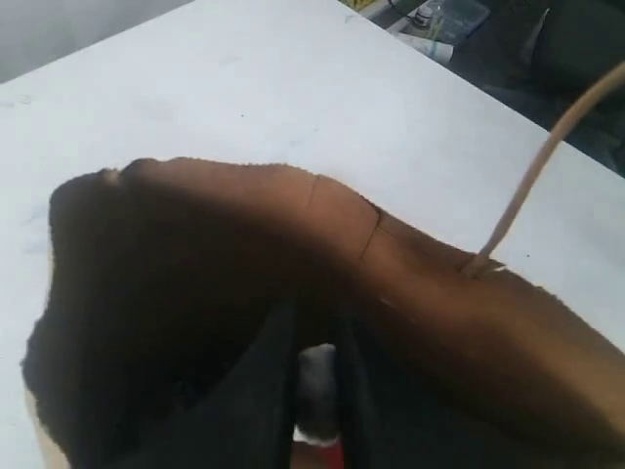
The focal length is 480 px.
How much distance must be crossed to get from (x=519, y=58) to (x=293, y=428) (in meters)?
2.357

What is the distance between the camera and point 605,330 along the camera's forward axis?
0.478 meters

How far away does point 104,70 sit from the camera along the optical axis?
574 mm

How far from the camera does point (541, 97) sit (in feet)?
6.193

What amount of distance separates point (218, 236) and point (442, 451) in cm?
15.4

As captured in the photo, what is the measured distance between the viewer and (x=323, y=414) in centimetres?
10.5

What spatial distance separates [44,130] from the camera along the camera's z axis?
19.66 inches

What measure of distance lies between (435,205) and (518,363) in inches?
14.44

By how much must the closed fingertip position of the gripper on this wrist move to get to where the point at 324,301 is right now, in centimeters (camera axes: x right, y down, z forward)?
(0.5, 1.1, 11.4)

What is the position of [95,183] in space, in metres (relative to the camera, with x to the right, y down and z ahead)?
(-0.073, -0.010, 0.163)

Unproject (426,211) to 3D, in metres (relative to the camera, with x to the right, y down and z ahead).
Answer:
(0.127, -0.001, 0.535)

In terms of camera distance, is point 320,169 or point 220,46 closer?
point 320,169

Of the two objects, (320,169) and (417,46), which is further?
(417,46)

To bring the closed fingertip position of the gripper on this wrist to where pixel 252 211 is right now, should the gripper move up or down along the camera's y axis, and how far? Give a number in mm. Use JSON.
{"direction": "up", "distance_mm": 32}

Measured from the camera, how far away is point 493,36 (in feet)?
7.322

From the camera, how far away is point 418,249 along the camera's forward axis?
17.8 cm

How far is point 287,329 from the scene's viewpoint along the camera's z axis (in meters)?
0.101

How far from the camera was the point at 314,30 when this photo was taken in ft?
2.340

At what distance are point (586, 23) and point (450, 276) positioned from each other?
1.750 metres

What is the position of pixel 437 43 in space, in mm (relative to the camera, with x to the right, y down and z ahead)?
(526, -710, 2031)

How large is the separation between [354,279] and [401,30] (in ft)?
6.801

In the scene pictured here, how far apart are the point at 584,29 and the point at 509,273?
173.3cm

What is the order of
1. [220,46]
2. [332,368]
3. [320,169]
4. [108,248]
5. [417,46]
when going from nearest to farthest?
[332,368] < [108,248] < [320,169] < [220,46] < [417,46]

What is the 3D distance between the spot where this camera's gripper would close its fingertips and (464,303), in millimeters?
85

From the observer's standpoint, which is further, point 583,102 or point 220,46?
point 583,102

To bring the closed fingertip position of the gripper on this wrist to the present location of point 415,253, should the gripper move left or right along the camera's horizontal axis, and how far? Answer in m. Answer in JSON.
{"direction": "right", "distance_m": 0.037}

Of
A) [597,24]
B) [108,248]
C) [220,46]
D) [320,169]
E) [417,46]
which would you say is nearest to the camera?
[108,248]
